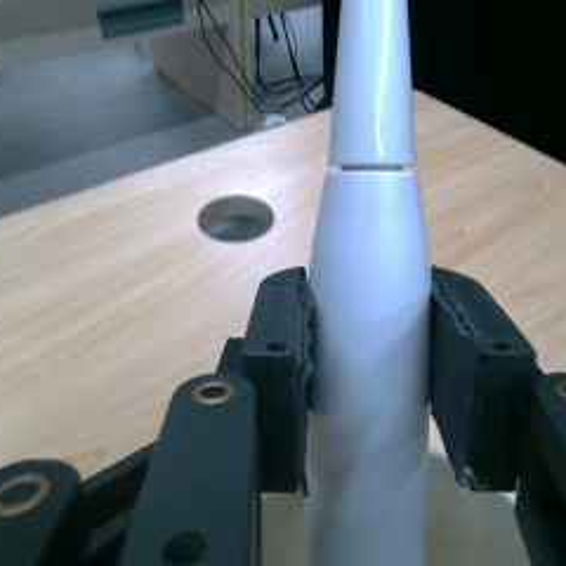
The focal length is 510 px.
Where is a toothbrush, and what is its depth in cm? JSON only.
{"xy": [371, 265], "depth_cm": 9.1}
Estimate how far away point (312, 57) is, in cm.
197.8
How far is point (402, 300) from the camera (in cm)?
9.2
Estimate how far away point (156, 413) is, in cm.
23.1
